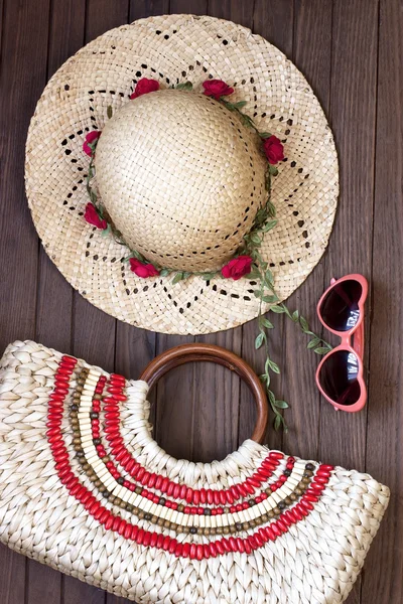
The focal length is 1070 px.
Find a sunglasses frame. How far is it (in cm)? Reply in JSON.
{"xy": [348, 342], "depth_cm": 116.9}
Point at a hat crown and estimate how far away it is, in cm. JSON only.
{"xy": [179, 178], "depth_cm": 111.6}
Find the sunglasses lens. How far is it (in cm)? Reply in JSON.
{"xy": [341, 378], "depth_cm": 119.1}
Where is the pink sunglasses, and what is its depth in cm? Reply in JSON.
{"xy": [352, 344], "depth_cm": 121.1}
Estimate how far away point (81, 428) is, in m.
1.167
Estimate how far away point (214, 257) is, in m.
1.177
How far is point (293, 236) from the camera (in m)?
1.218
